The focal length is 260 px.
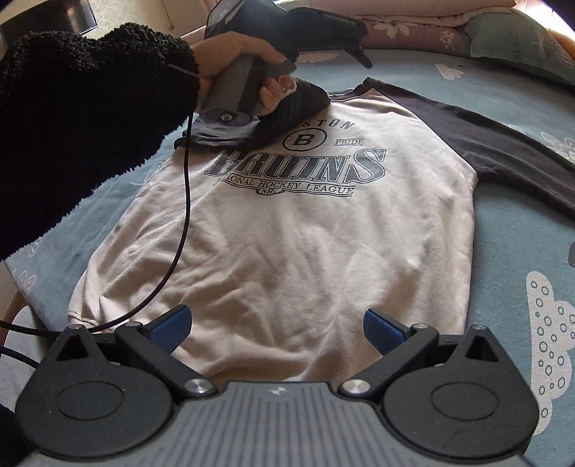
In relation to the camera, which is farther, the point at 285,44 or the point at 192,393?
the point at 285,44

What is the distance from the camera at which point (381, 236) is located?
21.2cm

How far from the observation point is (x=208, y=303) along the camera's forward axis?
0.716 feet

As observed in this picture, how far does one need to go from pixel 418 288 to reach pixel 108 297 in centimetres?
29.6

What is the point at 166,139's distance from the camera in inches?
19.34

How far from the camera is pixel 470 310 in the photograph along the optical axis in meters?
0.16

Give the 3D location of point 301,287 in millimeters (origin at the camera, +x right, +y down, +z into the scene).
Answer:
(19, 32, 206)

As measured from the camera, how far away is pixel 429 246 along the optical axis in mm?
188

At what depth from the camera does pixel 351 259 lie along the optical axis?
20.8cm

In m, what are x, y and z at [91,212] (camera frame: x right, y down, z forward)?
(-0.342, -0.062, 0.402)

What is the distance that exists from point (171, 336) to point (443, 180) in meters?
0.26

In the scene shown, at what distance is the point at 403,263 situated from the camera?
0.19m

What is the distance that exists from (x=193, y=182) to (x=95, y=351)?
0.31m

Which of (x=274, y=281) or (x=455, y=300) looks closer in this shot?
(x=455, y=300)

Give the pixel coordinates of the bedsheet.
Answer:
(521, 223)

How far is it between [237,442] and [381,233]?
0.20m

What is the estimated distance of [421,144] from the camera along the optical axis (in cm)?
26.7

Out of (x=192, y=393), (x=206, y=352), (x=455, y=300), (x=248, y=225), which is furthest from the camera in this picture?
(x=248, y=225)
